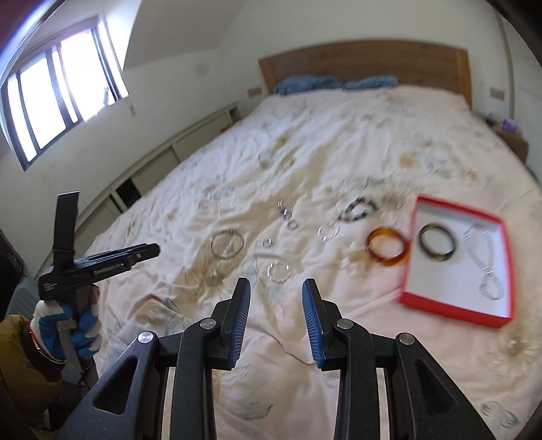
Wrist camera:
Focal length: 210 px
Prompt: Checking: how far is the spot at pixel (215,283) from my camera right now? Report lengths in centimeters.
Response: 37.3

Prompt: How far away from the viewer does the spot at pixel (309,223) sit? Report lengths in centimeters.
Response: 41.8

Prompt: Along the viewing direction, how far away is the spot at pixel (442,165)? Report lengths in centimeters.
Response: 41.8

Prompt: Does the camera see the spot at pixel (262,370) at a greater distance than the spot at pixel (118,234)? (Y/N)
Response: N

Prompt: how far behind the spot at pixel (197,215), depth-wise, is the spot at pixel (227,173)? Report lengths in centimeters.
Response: 19.9

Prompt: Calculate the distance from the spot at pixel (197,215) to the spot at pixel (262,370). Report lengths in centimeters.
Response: 41.5

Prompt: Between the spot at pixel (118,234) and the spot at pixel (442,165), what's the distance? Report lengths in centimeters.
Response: 111.1

